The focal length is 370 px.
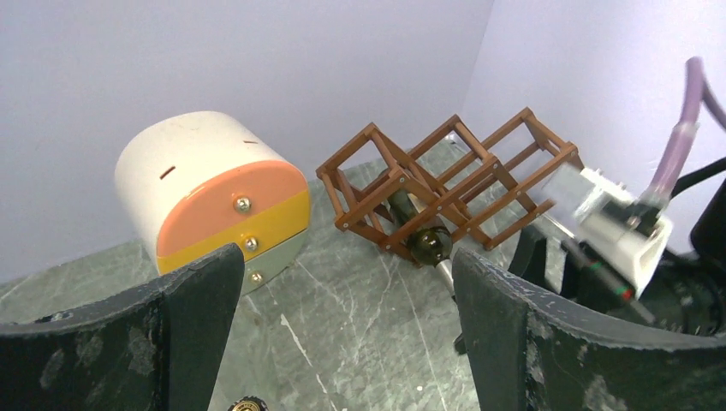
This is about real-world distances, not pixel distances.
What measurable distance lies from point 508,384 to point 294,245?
1.757 ft

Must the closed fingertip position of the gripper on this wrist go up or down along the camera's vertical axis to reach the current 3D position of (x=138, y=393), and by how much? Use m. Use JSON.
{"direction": "down", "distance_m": 0.023}

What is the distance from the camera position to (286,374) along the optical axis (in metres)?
0.53

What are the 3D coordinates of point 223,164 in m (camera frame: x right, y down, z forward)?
(-0.171, -0.053, 0.453)

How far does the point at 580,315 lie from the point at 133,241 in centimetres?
75.3

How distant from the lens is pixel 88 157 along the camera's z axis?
0.55 meters

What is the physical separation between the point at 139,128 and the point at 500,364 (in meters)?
0.63

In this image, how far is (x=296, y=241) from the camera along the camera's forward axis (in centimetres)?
60.2

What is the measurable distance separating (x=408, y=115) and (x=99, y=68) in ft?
2.02

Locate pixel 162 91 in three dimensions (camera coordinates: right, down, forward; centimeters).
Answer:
(-30.2, -17.6, 55.4)

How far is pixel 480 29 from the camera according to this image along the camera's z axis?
0.85 metres

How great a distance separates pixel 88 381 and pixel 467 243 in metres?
0.72

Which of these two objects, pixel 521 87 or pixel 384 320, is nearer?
pixel 384 320

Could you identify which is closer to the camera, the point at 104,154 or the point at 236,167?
the point at 236,167

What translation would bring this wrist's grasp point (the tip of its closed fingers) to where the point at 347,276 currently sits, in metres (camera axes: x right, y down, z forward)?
(-0.020, 0.105, 0.507)

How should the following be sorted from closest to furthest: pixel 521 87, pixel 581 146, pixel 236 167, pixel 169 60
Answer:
pixel 236 167 < pixel 169 60 < pixel 581 146 < pixel 521 87

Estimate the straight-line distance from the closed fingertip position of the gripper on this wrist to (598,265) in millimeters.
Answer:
179

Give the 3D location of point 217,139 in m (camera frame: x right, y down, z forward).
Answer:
(-0.196, -0.093, 0.497)

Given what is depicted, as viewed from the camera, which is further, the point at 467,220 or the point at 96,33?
the point at 467,220

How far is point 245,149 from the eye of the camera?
49.0 centimetres

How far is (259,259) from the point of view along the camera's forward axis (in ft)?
1.84

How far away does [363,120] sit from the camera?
82.1cm

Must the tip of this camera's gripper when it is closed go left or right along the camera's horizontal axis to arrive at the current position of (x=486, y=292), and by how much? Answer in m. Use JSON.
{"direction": "right", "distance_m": 0.042}

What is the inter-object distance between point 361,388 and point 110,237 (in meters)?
0.51

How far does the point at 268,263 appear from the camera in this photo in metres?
0.58

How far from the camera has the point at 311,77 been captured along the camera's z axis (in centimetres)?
68.2

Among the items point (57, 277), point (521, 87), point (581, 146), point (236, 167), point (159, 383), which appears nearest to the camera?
point (159, 383)
